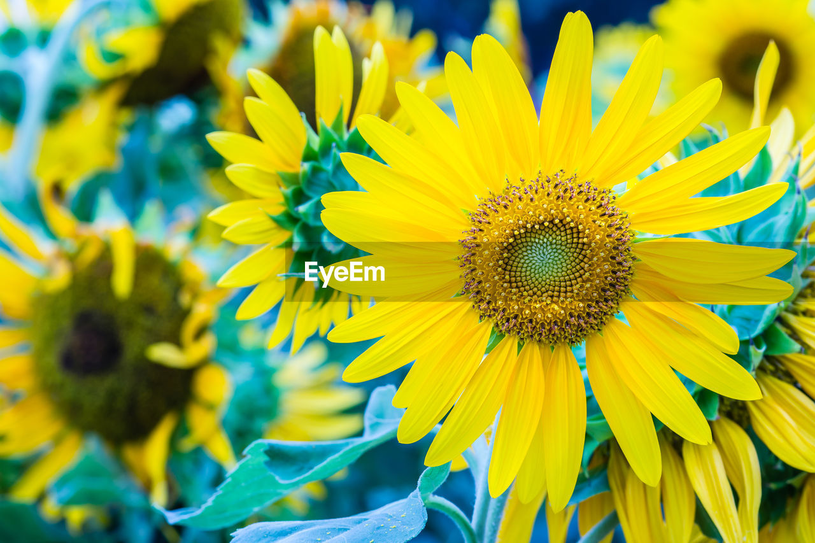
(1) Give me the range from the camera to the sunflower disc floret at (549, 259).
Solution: 0.369 metres
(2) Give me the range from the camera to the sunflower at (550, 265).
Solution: 0.368 metres
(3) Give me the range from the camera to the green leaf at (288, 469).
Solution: 0.407 metres
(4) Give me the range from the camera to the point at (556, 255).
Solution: 0.369 metres
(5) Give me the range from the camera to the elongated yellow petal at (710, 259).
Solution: 0.349 metres
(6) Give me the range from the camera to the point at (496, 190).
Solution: 0.366 metres
